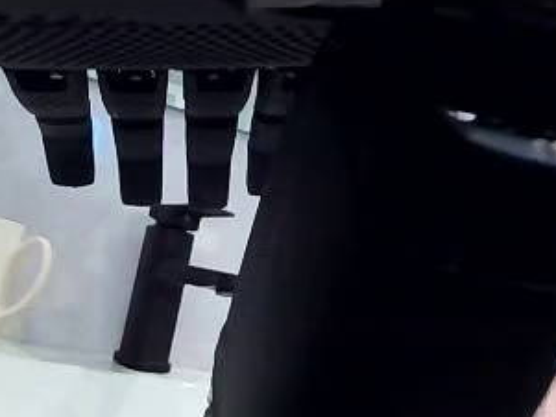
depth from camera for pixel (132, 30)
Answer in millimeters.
Maybe 72 mm.
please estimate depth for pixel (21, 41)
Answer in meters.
Roughly 0.077 m.
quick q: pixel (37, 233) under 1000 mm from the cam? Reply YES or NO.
YES.
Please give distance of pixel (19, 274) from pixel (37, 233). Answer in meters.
0.081 m
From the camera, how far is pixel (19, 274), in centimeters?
Depth: 50.8 cm.
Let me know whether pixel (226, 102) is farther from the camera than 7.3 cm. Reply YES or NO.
YES.
